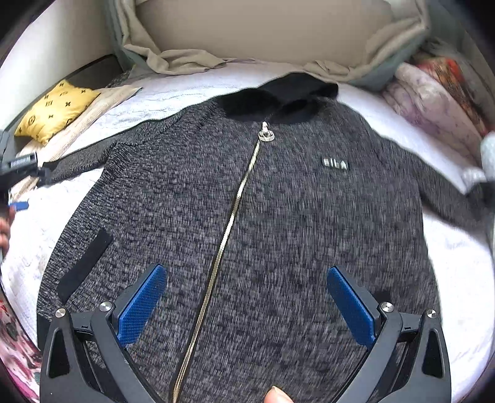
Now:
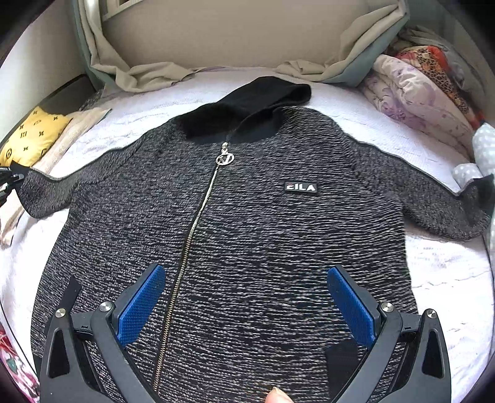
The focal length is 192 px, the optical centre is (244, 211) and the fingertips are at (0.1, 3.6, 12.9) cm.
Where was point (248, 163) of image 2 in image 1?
[288, 140]
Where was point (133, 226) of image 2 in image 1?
[179, 181]
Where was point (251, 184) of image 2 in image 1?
[291, 156]
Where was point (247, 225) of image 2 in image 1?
[292, 187]
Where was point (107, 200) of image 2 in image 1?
[147, 160]
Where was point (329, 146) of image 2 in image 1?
[357, 134]
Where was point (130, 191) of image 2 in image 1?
[173, 154]
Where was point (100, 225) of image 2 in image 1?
[139, 181]
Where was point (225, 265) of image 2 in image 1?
[275, 215]
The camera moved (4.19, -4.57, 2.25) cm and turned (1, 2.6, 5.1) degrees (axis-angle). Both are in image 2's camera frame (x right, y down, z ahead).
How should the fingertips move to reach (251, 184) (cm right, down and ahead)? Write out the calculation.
In image 1: (291, 156)
Lens distortion: too large to triangulate
Depth ≈ 24.9 cm
Right of the camera = (x - centre x) · depth / focal length = (251 - 244) · 24.9 / 192 = 0.9 cm
Down from the camera = (y - centre y) · depth / focal length = (184 - 211) · 24.9 / 192 = -3.5 cm
From the fingertips = (right, down, depth) - fingertips = (0.9, -3.5, 24.9) - (0.1, 3.6, 12.9) = (0.8, -7.1, 12.0) cm
If I closed now, would that point be between the fingertips? no
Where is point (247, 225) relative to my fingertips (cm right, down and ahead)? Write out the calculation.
In image 1: (292, 187)
Lens distortion: small
Without the rotation = (292, 187) rotated by (-1, -2.6, -5.1) degrees = (281, 187)
Disparity in y = 187 - 225 = -38 px
Pixels from centre = 187 - 211 = -24 px
Depth = (focal length · move down - pixels from centre · move ahead) / disparity = (192 · (-4.57) - (-24) · 2.25) / (-38) = (-877.44 - (-54)) / (-38) = -823.44 / (-38) = 21.7 cm
Right of the camera = (x - centre x) · depth / focal length = (247 - 244) · 21.7 / 192 = 0.3 cm
Down from the camera = (y - centre y) · depth / focal length = (225 - 211) · 21.7 / 192 = 1.6 cm
From the fingertips = (right, down, depth) - fingertips = (0.3, 1.6, 21.7) - (0.1, 3.6, 12.9) = (0.2, -2.0, 8.8) cm
If I closed now, would that point be between the fingertips? no
